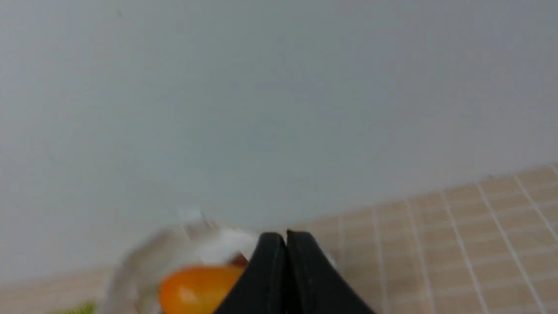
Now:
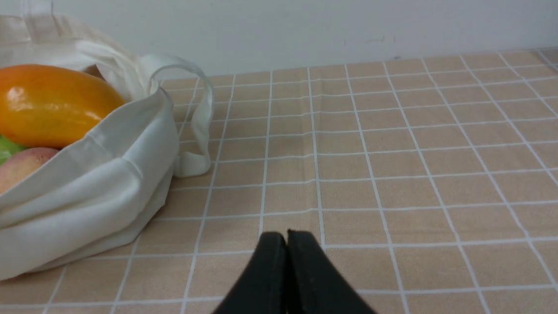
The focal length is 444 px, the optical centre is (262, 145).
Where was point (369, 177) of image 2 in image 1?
out of view
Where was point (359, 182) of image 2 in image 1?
out of view
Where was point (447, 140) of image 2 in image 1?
[554, 267]
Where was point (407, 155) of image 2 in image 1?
[518, 289]
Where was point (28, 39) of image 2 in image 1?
[187, 238]
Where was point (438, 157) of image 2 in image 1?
[548, 288]
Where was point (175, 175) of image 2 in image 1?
out of view
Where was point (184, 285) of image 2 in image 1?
out of view
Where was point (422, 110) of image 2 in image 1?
[524, 234]
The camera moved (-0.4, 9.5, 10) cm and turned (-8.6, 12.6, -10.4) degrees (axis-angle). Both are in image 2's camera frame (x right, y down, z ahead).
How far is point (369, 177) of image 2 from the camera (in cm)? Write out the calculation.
Match in image 1: out of view, so can't triangulate
Depth ~ 37.0 cm
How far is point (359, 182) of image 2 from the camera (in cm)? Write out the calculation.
Match in image 1: out of view, so can't triangulate
Depth ~ 36.5 cm
